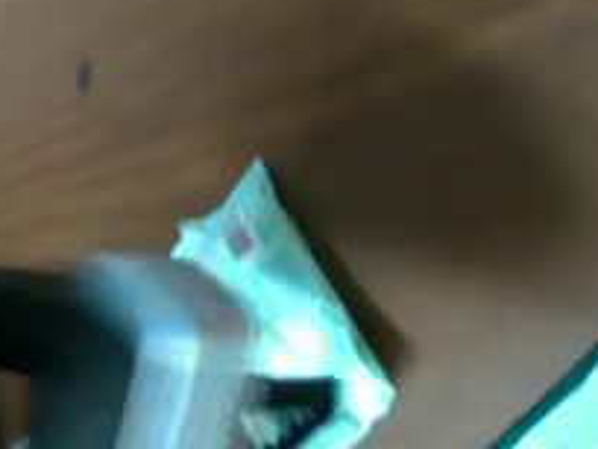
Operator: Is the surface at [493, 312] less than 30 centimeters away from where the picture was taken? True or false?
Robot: False.
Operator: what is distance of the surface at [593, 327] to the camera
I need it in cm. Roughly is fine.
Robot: It's about 38 centimeters away.
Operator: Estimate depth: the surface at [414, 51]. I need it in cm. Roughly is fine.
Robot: Approximately 42 centimeters.
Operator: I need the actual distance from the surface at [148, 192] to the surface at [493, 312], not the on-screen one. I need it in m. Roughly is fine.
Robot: roughly 0.19 meters
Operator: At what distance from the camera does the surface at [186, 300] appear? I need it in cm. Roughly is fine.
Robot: Estimated at 22 centimeters.
